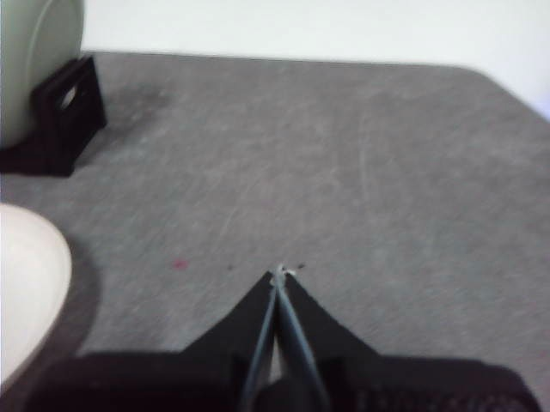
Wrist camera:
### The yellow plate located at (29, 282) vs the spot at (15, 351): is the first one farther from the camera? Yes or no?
yes

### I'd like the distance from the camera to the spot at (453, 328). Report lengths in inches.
10.0

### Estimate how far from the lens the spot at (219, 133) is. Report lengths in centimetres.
46.0

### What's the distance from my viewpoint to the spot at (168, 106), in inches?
20.4

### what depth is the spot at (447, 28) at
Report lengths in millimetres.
688

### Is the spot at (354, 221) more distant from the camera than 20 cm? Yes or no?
yes

